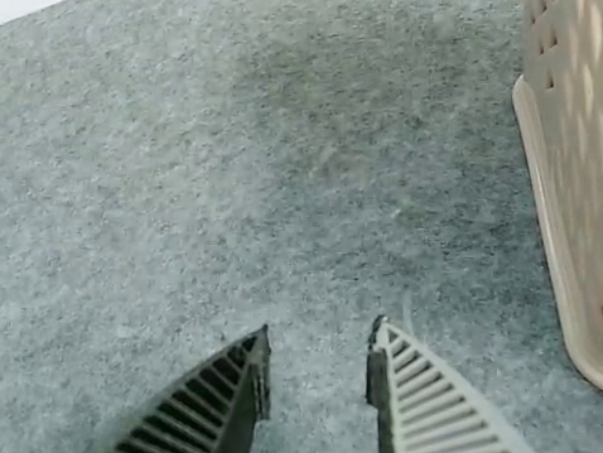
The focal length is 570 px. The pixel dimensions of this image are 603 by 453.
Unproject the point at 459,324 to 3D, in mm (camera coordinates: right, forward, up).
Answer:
(53, 189, -33)

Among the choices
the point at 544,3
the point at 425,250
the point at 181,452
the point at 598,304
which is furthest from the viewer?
the point at 425,250

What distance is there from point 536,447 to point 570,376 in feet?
0.079

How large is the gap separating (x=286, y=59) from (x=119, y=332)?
0.161m

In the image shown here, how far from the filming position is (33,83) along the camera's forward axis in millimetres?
361

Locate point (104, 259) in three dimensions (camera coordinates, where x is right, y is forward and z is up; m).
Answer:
(-0.088, 0.254, -0.015)

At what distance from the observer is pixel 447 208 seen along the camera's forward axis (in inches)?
8.56

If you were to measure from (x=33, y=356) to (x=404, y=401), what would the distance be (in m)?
0.184

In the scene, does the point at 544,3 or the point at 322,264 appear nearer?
the point at 544,3

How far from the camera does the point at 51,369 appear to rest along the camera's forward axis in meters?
0.227

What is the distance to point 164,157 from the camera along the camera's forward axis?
0.283 metres

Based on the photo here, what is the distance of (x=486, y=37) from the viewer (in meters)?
0.266

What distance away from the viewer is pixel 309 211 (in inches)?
9.29

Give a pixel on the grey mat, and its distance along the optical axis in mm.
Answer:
(146, 144), 293 mm

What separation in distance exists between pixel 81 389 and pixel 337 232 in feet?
0.382

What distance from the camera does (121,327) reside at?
229 mm

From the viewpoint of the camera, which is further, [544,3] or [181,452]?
[544,3]

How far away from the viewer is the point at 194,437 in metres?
0.096
